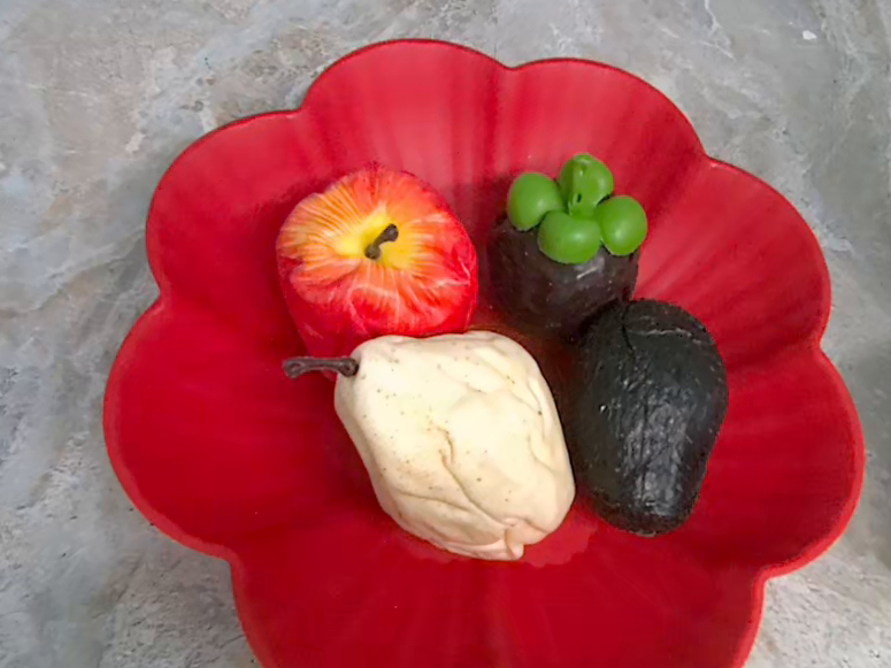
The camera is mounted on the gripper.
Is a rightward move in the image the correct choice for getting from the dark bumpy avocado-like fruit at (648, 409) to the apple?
no
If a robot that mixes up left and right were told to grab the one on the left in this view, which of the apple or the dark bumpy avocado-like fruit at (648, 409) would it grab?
the dark bumpy avocado-like fruit
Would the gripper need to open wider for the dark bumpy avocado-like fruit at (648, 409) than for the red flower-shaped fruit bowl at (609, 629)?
no
